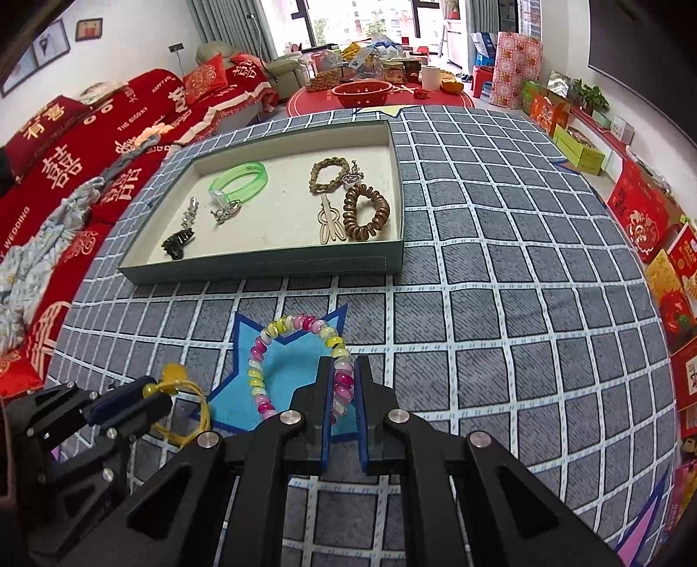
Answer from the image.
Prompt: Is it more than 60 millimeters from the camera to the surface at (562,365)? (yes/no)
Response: Yes.

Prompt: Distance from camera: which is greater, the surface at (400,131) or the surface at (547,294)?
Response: The farther one is the surface at (400,131).

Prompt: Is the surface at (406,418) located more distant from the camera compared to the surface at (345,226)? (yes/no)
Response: No.

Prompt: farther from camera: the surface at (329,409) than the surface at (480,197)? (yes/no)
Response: No.

